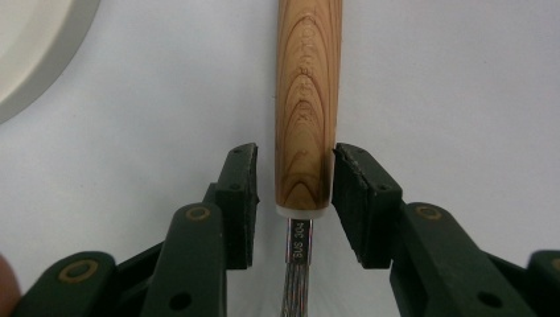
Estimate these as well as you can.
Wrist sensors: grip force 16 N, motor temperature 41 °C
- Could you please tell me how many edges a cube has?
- A cube has twelve edges.
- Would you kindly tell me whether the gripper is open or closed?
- Partly open
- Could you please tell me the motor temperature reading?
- 41 °C
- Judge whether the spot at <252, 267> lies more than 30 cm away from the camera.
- no
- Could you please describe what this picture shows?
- Two dark gripper fingers are on either side of a wooden-handled metal utensil on a white surface, with part of a round white object in a corner.
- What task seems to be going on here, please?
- Grasping a wooden-handled utensil
